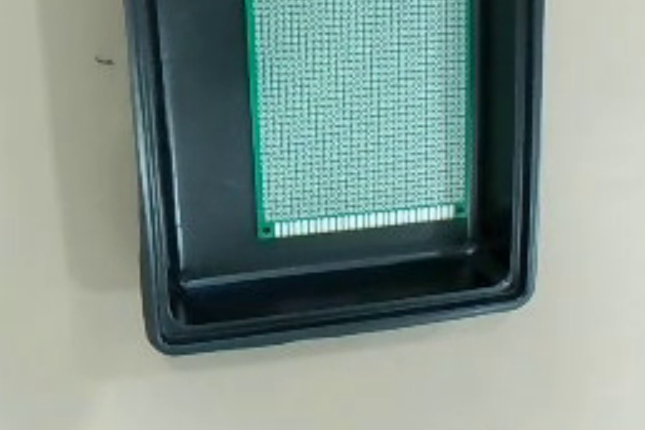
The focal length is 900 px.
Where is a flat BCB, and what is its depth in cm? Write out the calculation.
Location: (356, 66)
Edges: (249, 68), (472, 59)
Apparent size = sqrt((472 - 249)^2 + (68 - 59)^2) = 223 px
True size: about 8.0 cm
Distance = focal length * true size / apparent size = 900 * 8.0 / 223 = 32.3 cm
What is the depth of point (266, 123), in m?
0.31
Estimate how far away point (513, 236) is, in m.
0.31
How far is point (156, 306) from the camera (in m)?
0.29
